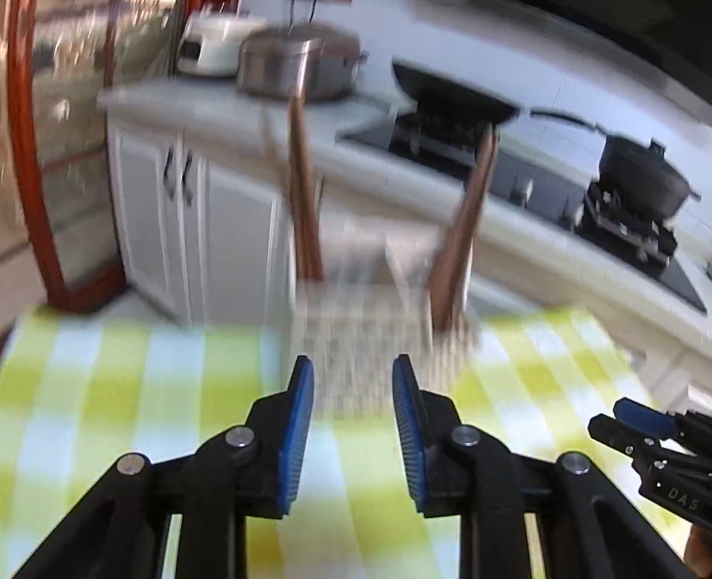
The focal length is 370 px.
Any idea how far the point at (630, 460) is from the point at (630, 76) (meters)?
About 0.976 m
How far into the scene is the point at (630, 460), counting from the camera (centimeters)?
About 30.9 cm
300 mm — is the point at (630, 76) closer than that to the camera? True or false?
False
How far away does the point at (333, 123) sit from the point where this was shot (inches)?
About 28.8 in
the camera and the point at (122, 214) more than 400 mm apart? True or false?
True
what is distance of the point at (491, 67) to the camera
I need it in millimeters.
About 854 mm
